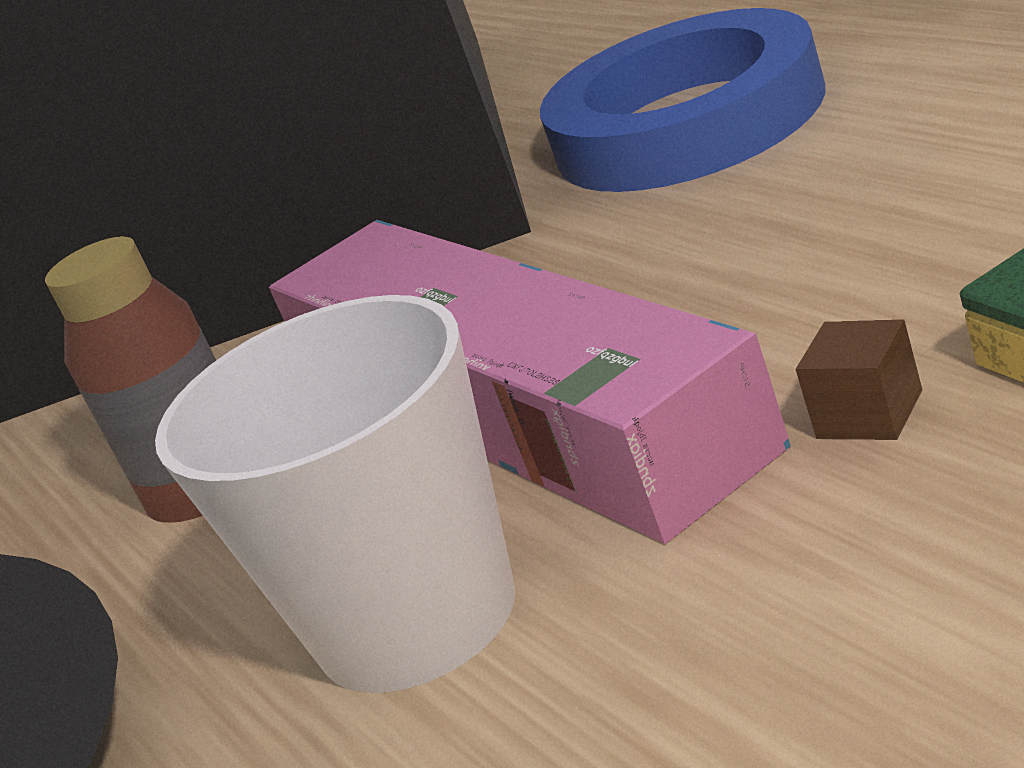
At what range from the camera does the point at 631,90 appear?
2.363 ft

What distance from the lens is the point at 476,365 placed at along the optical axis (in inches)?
19.29

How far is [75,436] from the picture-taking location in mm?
636

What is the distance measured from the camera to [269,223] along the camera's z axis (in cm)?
64.2

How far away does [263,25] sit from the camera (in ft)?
1.991

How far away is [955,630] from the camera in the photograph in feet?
1.272

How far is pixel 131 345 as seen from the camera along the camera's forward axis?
523mm

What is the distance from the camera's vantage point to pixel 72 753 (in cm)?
43.0

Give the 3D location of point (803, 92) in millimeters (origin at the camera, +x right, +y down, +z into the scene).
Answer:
(112, -112, 652)

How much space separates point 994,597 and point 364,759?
15.7 centimetres

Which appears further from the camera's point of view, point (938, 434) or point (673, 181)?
point (673, 181)

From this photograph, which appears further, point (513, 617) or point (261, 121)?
point (261, 121)

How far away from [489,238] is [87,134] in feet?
0.507

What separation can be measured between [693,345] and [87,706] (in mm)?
187

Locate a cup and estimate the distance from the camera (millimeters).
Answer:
[364,507], 401 millimeters

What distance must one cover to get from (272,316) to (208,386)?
0.700ft

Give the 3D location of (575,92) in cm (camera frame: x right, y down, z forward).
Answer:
(2.6, -12.0, 69.8)

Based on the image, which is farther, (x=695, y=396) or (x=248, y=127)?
(x=248, y=127)
